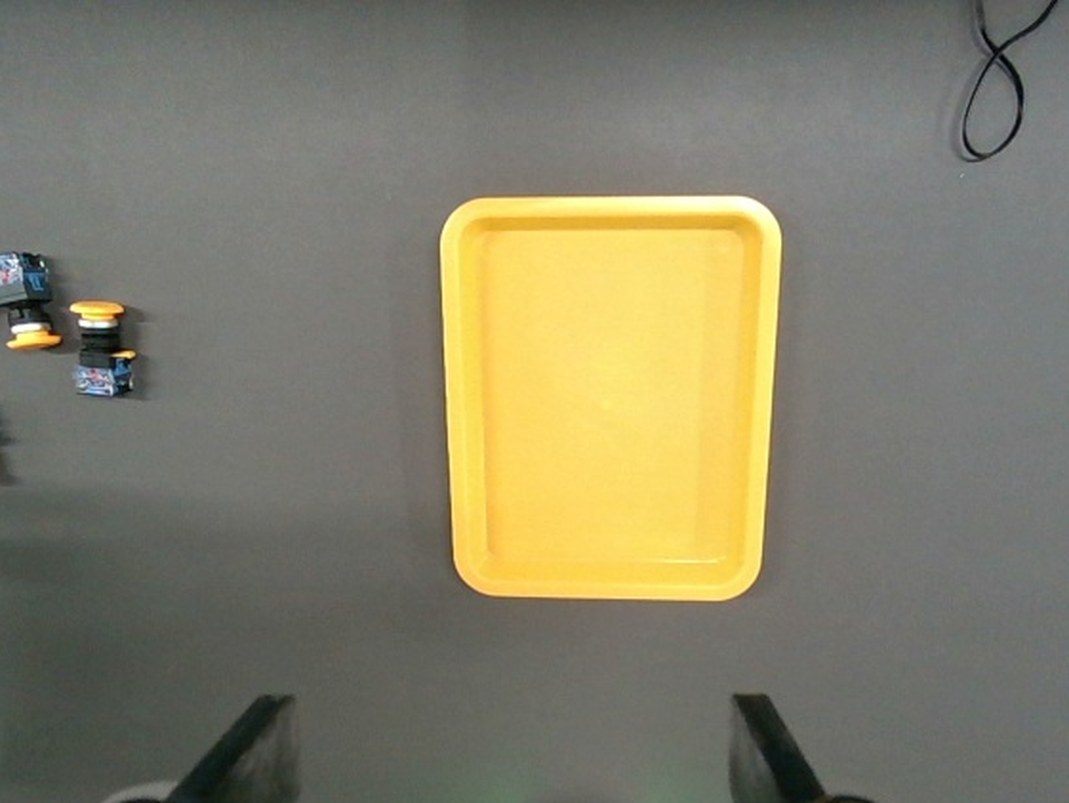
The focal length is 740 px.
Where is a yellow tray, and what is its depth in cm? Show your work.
Location: (612, 319)
Edges: (610, 199), (610, 596)
Apparent size = 596 - 199 = 397 px
Physical size ≈ 33.1 cm
Depth = focal length × physical size / apparent size = 740 × 33.1 / 397 = 61.7 cm
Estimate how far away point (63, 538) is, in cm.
70.3
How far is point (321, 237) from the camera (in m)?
0.617
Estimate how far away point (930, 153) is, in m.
0.567
